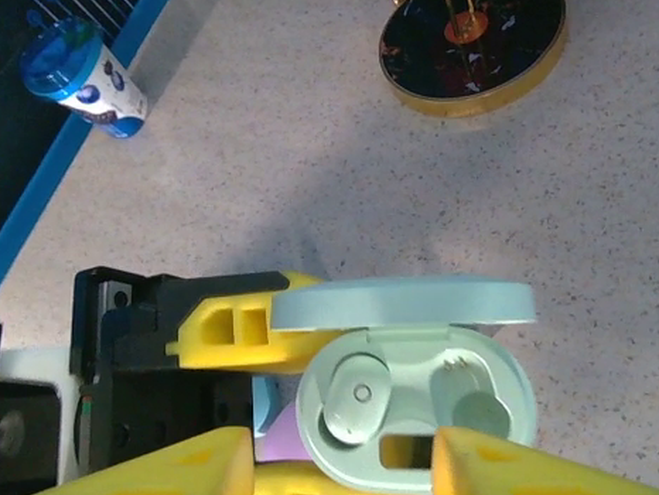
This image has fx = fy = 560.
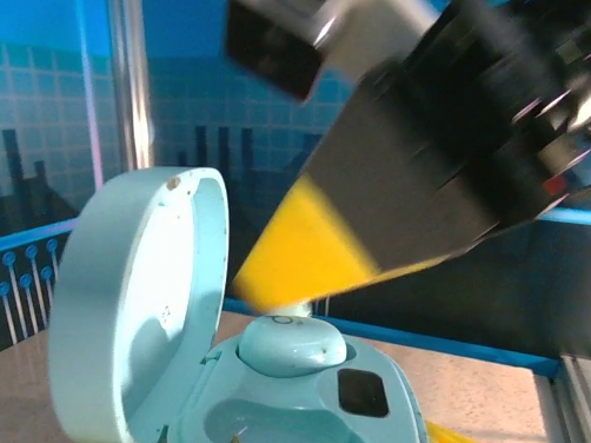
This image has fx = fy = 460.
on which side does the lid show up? Left.
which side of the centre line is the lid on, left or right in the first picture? Right.
